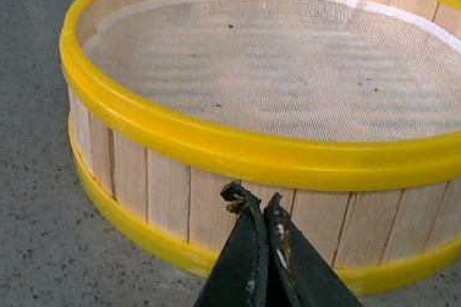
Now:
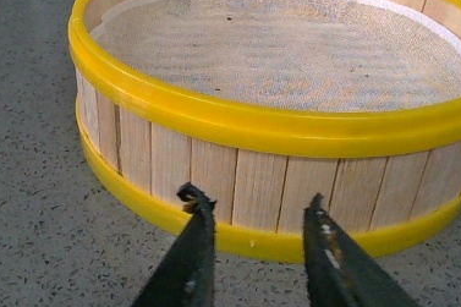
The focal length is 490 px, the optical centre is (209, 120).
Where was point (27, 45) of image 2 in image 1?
[20, 53]
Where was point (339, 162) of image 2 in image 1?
[351, 194]
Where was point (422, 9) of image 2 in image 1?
[433, 18]
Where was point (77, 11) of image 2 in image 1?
[70, 22]
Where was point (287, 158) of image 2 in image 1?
[295, 190]
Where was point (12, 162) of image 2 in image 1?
[1, 182]
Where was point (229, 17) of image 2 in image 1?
[230, 25]
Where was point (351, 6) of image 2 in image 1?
[358, 14]
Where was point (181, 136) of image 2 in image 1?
[179, 164]
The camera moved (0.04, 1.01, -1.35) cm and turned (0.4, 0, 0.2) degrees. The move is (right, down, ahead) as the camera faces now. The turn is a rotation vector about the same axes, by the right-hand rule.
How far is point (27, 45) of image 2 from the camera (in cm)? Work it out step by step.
In image 1: (20, 53)
Lens distortion: small
Without the rotation = (20, 53) rotated by (-0.4, 0, -0.2) degrees = (20, 57)
Shift in y = 57 - 45 = 12 px
Pixels from centre = 57 - 120 = -63 px
Depth = (focal length × move down - pixels from centre × move ahead) / shift = (490 × 1.01 - (-63) × (-1.35)) / 12 = (494.9 - 85.05) / 12 = 409.85 / 12 = 34.2 cm
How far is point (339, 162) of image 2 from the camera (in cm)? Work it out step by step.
In image 1: (351, 194)
Lens distortion: small
Without the rotation = (351, 194) rotated by (-0.4, 0, -0.2) degrees = (351, 197)
Shift in y = 197 - 162 = 35 px
Pixels from centre = 197 - 120 = 77 px
Depth = (focal length × move down - pixels from centre × move ahead) / shift = (490 × 1.01 - 77 × (-1.35)) / 35 = (494.9 - (-103.95)) / 35 = 598.85 / 35 = 17.1 cm
